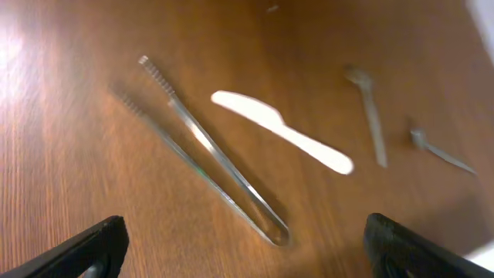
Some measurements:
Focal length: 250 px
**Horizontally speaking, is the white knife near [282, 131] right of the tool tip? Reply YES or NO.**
YES

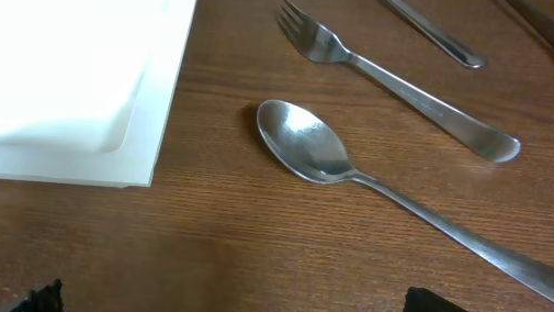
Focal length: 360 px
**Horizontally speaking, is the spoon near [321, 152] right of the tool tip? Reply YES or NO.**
YES

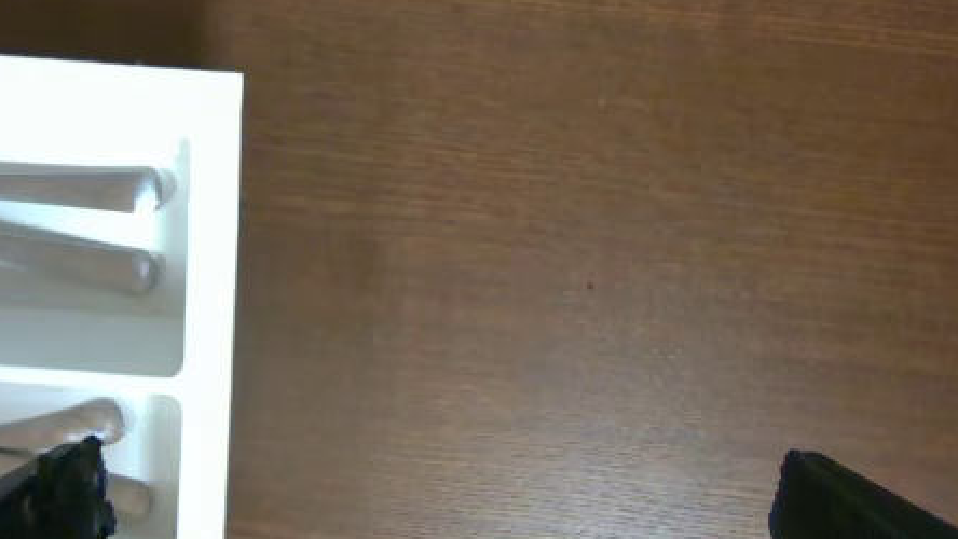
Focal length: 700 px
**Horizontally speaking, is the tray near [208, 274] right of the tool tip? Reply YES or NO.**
NO

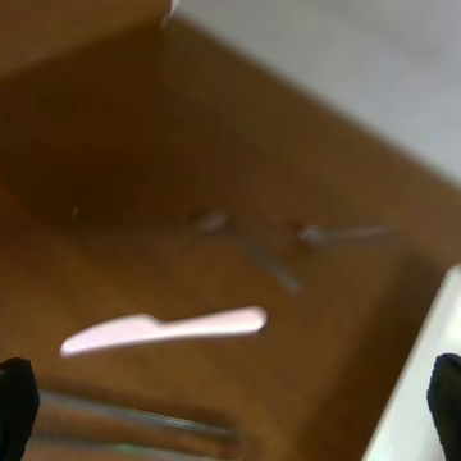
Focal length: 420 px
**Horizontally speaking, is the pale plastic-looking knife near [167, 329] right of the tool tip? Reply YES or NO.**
NO

